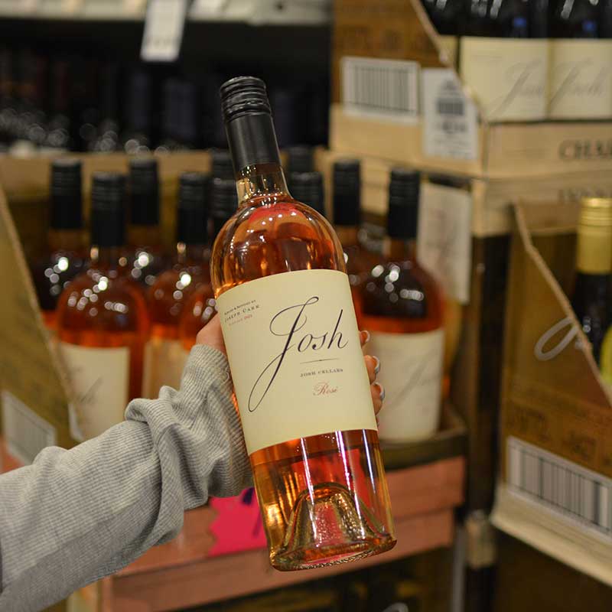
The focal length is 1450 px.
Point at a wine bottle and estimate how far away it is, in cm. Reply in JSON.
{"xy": [294, 359], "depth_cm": 84.6}
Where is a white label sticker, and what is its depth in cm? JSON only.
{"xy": [295, 357], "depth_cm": 84.6}
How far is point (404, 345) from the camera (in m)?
1.18
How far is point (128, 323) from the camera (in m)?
1.18
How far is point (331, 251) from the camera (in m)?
0.90
